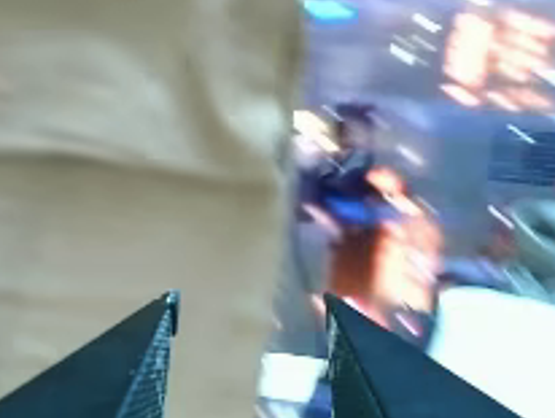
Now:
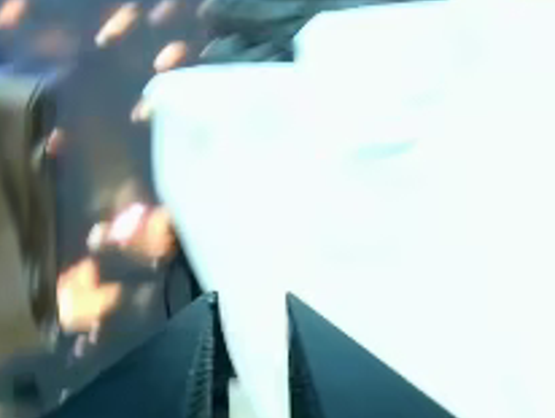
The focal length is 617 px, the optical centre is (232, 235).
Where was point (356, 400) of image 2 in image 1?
on the gripper
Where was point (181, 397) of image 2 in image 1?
on the gripper
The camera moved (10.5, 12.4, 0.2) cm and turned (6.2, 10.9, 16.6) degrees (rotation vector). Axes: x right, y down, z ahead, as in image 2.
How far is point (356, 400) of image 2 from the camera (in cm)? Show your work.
Same point in image 1: it moves with the camera, so can't triangulate
Depth ≈ 10.7 cm
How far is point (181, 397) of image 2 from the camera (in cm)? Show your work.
Same point in image 1: it moves with the camera, so can't triangulate
Depth ≈ 11.8 cm
